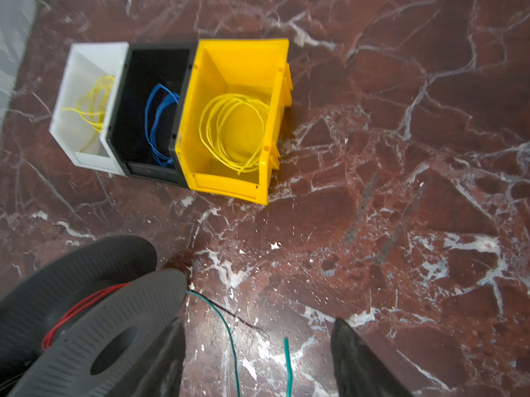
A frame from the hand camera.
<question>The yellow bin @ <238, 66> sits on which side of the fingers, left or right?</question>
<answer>left</answer>
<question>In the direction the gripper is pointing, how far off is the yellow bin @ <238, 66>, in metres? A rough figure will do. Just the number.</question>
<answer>0.28</answer>
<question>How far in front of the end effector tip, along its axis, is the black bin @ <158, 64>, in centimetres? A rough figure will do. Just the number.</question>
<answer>33</answer>
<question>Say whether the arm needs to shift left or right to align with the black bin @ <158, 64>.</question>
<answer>left</answer>
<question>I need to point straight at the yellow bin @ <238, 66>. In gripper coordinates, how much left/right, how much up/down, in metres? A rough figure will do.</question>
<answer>left 0.02, then up 0.10</answer>
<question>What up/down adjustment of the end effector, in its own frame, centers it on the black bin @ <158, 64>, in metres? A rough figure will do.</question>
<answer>up 0.11</answer>
